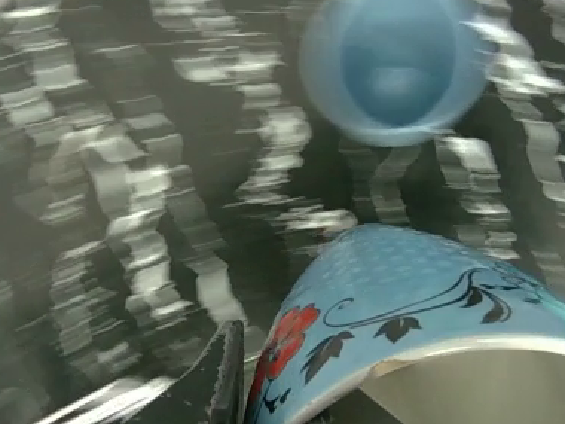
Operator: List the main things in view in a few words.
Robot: Plain blue cup, flower-patterned blue vessel, dark gripper finger, grey patterned surface
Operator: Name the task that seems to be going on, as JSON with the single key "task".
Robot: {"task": "moving a cup or bowl with a gripper"}
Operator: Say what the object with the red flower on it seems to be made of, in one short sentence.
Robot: It seems to be made of glazed ceramic.
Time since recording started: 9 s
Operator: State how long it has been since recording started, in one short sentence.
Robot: It has been 9 seconds since recording started.
Operator: Please verify whether the lens is less than 9 inches from the light blue mug seen at (433,305).
Robot: Yes.
